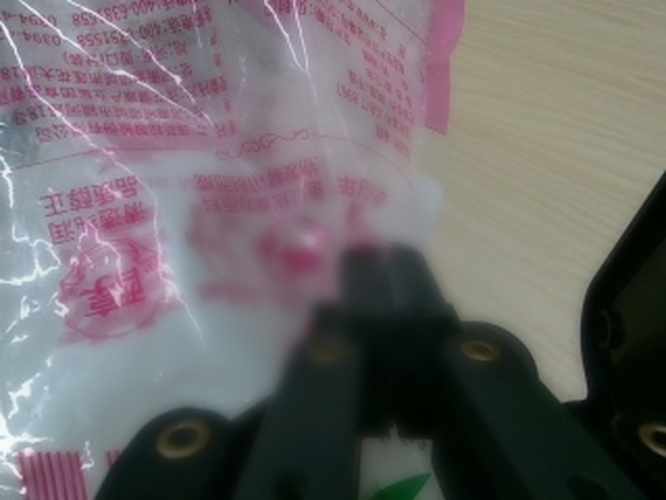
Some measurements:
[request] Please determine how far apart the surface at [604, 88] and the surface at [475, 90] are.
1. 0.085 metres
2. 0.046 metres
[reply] 1.
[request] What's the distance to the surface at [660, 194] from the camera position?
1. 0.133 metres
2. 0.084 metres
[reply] 2.
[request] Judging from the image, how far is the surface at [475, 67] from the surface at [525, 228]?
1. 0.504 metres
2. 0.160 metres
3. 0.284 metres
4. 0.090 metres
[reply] 2.
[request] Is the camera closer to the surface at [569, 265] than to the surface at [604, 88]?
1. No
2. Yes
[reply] 2.
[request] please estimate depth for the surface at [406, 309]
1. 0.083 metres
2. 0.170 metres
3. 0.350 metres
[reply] 1.
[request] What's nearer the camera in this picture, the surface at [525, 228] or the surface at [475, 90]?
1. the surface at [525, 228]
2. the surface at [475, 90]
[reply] 1.
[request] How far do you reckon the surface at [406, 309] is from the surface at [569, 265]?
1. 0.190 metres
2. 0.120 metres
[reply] 1.
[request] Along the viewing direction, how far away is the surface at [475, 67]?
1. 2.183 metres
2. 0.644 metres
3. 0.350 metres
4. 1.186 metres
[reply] 3.
